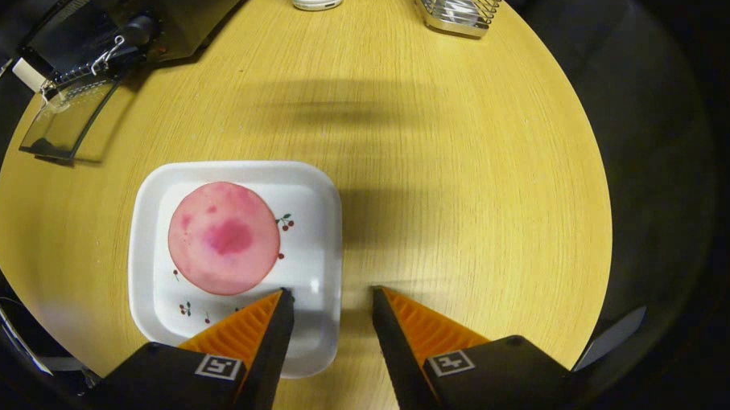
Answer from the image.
- straight-line distance the wooden desk near (455, 170) to point (534, 234): 0.09 m
- real distance point (396, 132) to the white square plate near (311, 211): 0.09 m
- nearer item, the white square plate near (311, 211) vs point (434, 34): the white square plate near (311, 211)
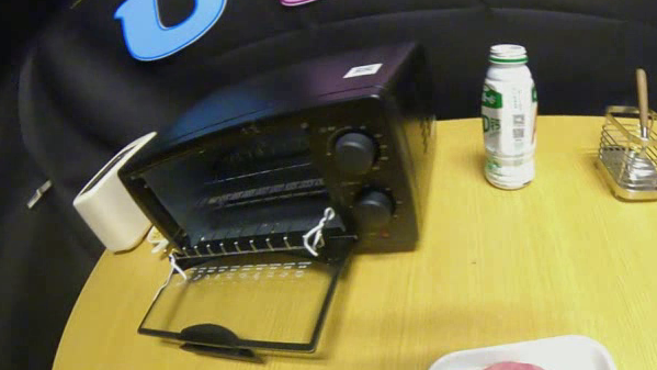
- straight-line distance point (580, 138) to the open toaster oven door near (240, 310): 0.56 m
- real distance point (206, 102) to point (229, 355): 0.35 m
- nearer item, the drink bottle near (509, 119) vs point (435, 32): the drink bottle near (509, 119)
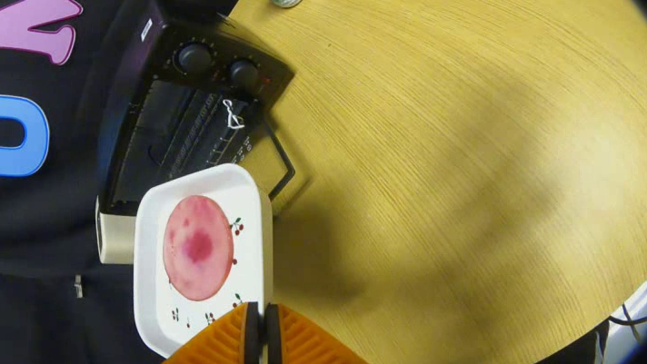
- straight-line distance the tabletop near (479, 164) to point (78, 260): 1.02 m
- real distance point (84, 178) to point (399, 308): 0.91 m
- nearer item, the tabletop near (479, 164) vs point (104, 16): the tabletop near (479, 164)
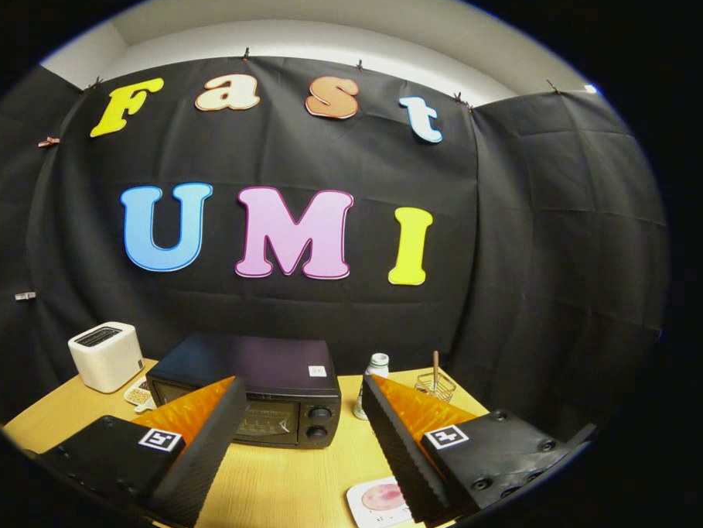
- straight-line distance the white toaster near (106, 355) to the toaster oven near (262, 391): 0.42 m
- real distance point (466, 156) to point (185, 143): 1.16 m
- nearer item, point (311, 105) vs the white toaster near (106, 355): the white toaster near (106, 355)
